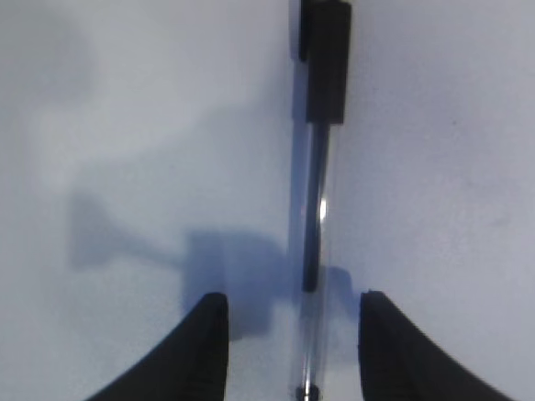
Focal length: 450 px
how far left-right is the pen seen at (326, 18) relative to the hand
0.3 in to the right

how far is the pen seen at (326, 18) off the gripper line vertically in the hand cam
3.0 in up

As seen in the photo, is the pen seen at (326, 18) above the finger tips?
yes

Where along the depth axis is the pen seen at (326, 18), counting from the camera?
~4.6 in

